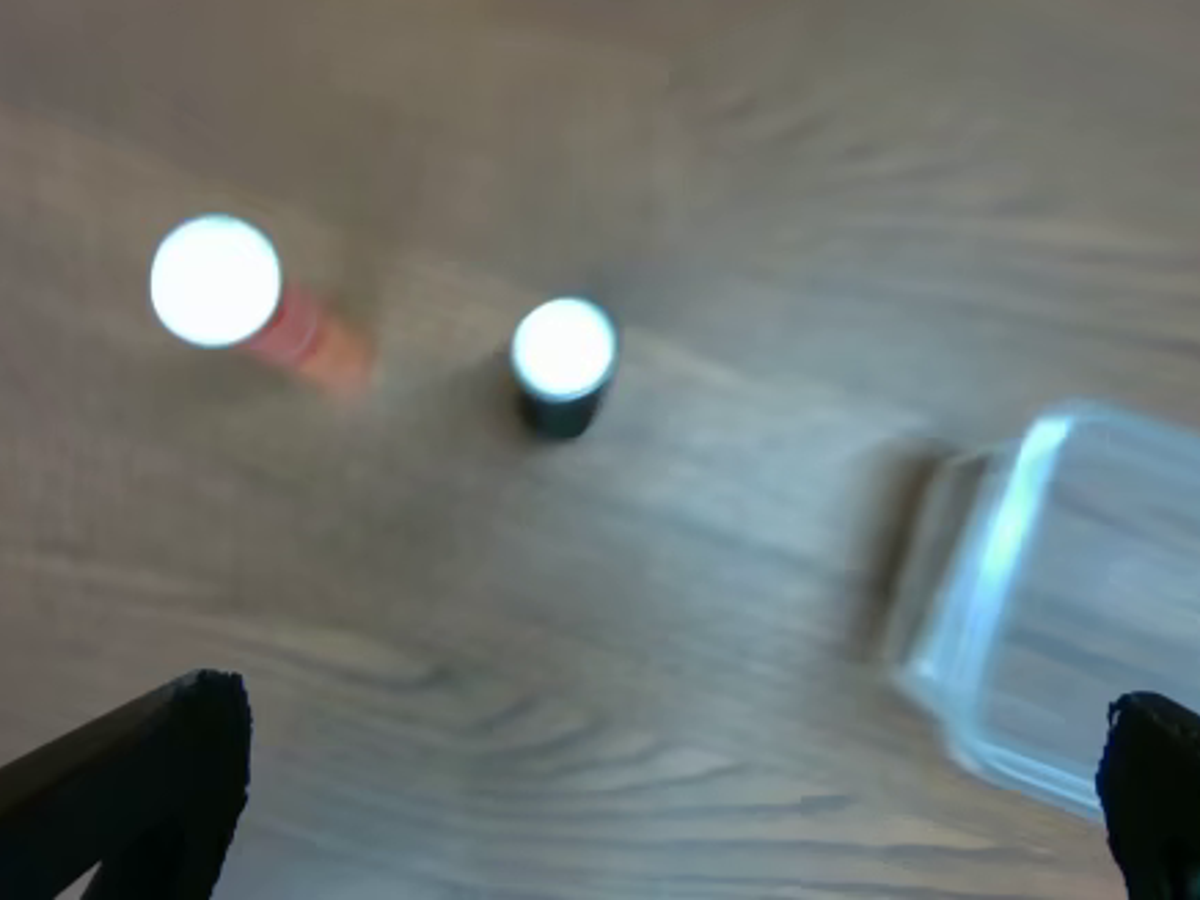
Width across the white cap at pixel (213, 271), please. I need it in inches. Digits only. 1.3
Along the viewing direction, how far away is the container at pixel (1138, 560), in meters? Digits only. 0.403
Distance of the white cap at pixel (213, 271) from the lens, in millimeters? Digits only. 245
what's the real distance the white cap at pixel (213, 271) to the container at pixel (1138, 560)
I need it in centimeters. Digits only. 38.8
